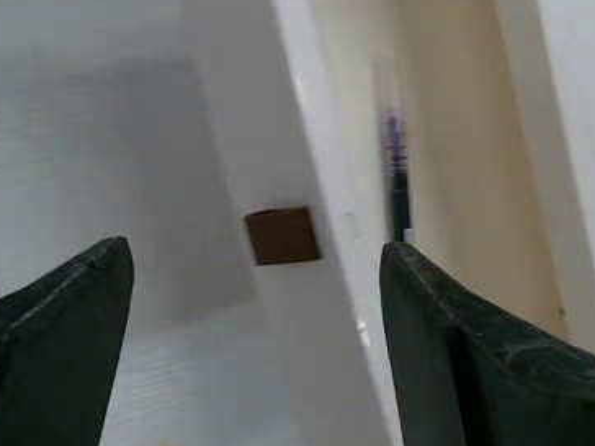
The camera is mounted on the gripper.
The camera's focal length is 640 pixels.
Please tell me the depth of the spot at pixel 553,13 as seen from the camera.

247 mm.

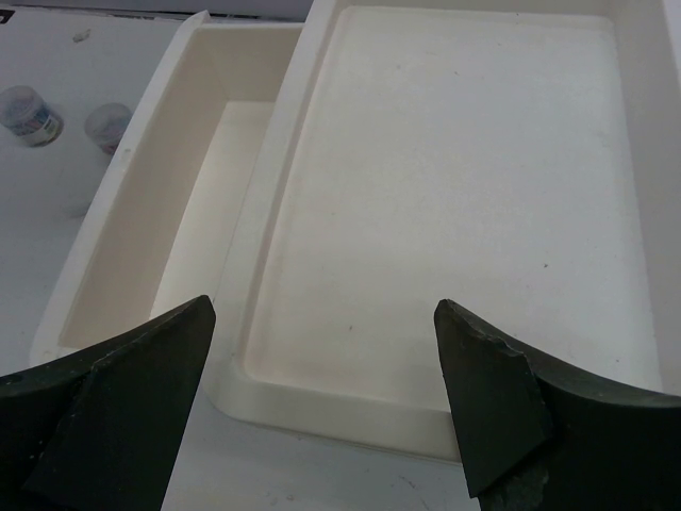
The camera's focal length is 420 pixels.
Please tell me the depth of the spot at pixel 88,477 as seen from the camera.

78 mm.

